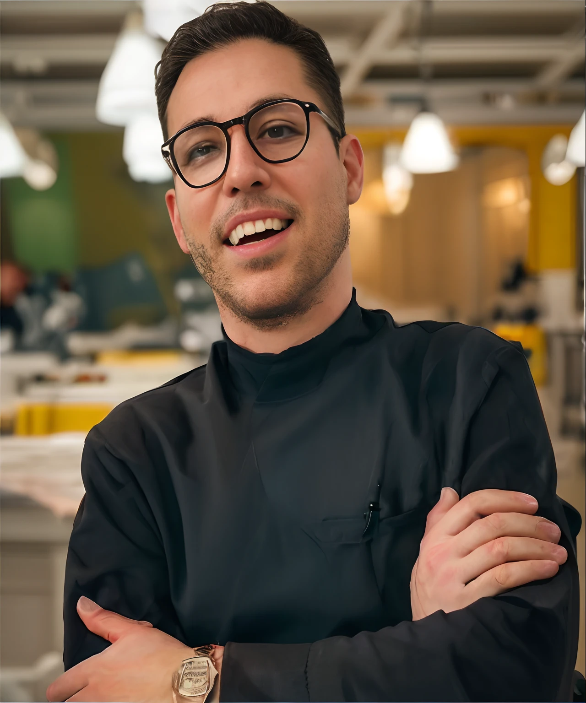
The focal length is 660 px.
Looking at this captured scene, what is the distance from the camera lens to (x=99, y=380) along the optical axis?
326 centimetres

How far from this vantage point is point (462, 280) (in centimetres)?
605

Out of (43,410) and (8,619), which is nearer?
(8,619)

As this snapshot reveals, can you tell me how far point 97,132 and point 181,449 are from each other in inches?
198

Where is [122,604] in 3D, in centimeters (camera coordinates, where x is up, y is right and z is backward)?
(-33, -22, -85)

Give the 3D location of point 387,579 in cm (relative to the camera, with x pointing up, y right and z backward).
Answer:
(-29, 12, -84)

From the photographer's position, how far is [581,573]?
123cm

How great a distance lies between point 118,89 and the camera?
6.19 ft

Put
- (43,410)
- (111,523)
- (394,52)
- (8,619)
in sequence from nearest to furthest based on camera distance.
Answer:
(111,523) → (8,619) → (43,410) → (394,52)

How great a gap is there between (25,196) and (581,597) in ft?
15.8

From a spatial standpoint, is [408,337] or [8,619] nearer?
[408,337]

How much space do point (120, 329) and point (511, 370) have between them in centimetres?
471

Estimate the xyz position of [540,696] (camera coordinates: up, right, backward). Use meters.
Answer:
(-0.39, 0.28, -0.74)

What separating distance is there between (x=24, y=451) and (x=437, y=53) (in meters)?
3.75

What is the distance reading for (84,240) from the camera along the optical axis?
540 cm

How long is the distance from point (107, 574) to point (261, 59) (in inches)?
27.8

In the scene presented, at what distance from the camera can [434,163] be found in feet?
10.4

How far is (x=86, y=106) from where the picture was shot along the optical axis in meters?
5.02

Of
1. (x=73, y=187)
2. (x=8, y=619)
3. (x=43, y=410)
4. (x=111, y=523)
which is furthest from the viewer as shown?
(x=73, y=187)

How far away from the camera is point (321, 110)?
2.93ft

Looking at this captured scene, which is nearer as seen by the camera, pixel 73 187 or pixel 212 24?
pixel 212 24

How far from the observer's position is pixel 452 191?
597cm

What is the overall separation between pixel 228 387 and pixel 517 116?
5550 millimetres
